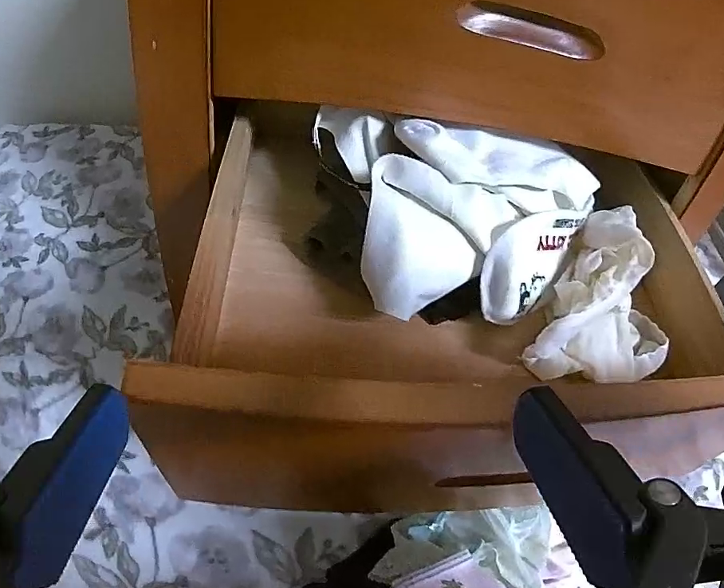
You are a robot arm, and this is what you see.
more distant: pixel <616, 34> or pixel <224, 120> = Pixel <224, 120>
depth of pixel <577, 203> = 33.3 centimeters
straight-line distance pixel <616, 34> to pixel <577, 203> = 12.9 centimeters
estimated 3D distance, pixel <552, 566> to pixel <186, 187> = 41.7 centimeters
3D distance between pixel <686, 309> and pixel <340, 327> = 27.1 centimeters
